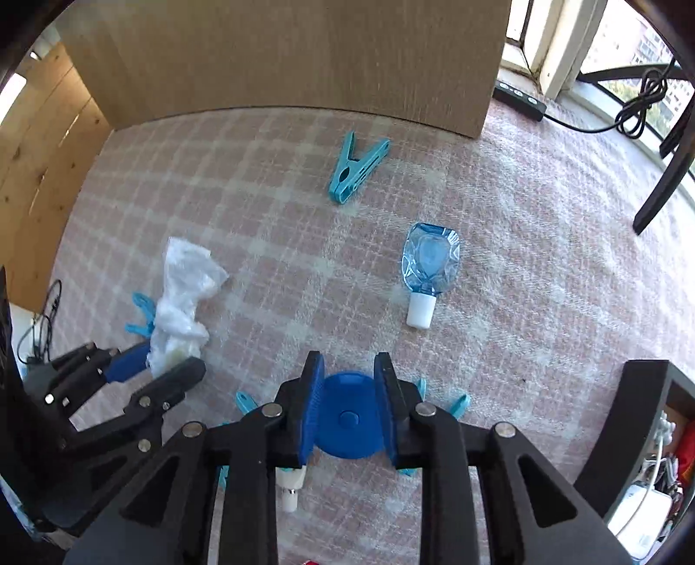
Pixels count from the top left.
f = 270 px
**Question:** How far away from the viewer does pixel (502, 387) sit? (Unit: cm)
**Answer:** around 14 centimeters

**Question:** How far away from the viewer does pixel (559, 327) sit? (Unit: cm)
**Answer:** around 14 centimeters

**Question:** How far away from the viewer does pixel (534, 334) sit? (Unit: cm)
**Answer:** around 14 centimeters

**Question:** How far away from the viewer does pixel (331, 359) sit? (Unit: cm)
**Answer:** around 16 centimeters

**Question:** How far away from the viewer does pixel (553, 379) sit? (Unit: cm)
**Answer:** around 13 centimeters

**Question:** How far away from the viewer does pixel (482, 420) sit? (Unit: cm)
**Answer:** around 14 centimeters

